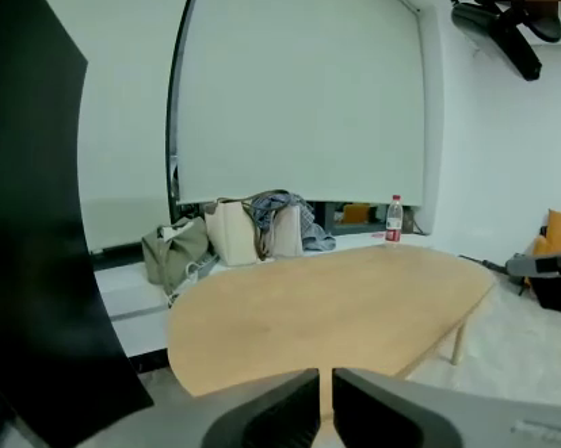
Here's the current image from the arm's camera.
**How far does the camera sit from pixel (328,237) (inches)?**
40.2 in

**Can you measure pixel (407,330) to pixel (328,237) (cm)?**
75.7 cm

